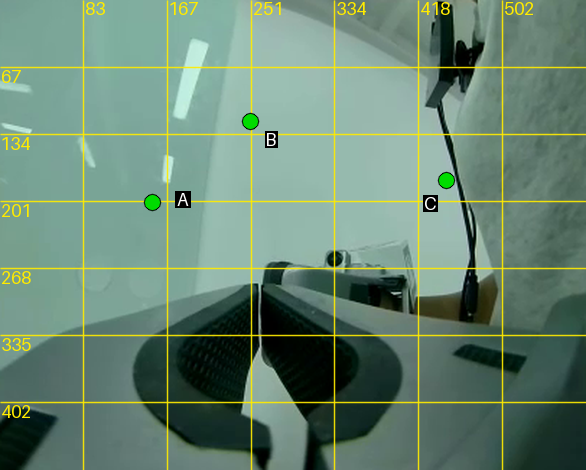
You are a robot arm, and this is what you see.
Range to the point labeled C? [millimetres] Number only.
1064
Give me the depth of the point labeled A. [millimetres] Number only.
447
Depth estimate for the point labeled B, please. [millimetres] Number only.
611
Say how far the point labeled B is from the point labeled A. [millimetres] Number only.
389
